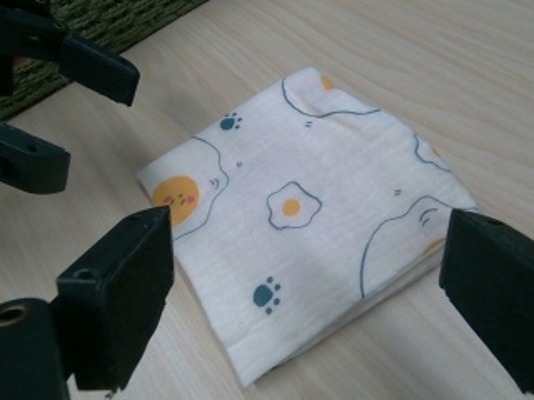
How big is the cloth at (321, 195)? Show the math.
Actual span ≈ 14.6 cm
Endpoints: (191, 280), (415, 135)
Span in the image = √((415 - 191)² + (280 - 135)²) = 267 px
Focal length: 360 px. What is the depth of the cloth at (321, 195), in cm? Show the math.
Depth = focal length · actual span / span in the image = 360 · 14.6 / 267 = 19.7 cm
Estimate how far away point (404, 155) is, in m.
0.20
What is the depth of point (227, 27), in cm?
31.9
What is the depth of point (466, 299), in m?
0.09
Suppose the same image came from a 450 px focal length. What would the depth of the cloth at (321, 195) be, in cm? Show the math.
Depth = focal length · actual span / span in the image = 450 · 14.6 / 267 = 24.6 cm
